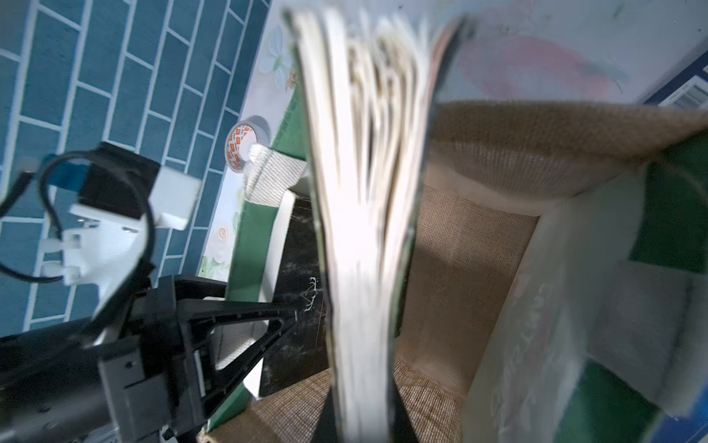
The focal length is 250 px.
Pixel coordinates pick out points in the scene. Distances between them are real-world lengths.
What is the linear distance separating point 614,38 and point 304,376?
455mm

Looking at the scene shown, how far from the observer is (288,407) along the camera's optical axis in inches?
9.06

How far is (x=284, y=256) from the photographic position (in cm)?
17.3

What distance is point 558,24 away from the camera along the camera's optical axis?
0.944ft

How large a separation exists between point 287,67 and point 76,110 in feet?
1.017

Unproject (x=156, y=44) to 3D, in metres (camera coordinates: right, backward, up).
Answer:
(-0.308, -0.385, 0.264)

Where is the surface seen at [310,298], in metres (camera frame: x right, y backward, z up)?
(-0.036, -0.202, -0.055)

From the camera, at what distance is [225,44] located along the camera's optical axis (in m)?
0.465

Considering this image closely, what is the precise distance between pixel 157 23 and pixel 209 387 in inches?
19.41

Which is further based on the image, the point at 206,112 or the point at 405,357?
the point at 206,112

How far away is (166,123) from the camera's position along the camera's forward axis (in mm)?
432

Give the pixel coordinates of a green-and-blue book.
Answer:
[364, 230]

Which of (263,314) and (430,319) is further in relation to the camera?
(430,319)

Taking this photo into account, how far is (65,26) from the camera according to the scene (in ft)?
1.010

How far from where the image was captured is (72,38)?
315 mm

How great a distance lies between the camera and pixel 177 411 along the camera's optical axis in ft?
0.420

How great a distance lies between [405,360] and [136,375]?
30.2 cm

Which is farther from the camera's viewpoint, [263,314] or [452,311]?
[452,311]

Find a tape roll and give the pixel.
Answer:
(245,146)
